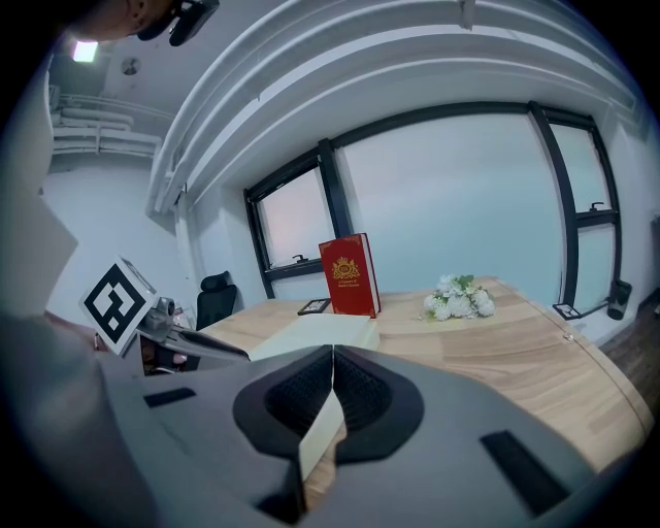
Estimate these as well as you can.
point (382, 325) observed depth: 420 mm
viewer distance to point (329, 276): 549 mm
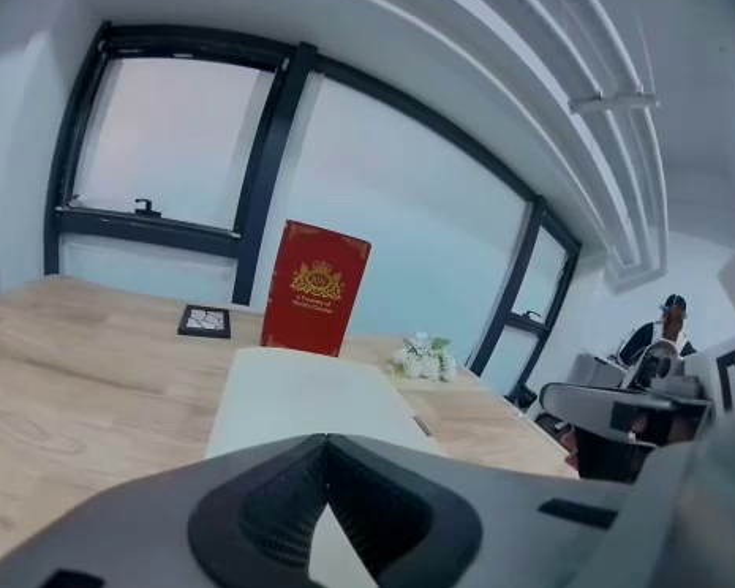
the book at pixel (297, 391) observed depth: 253 mm
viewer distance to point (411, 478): 64 mm
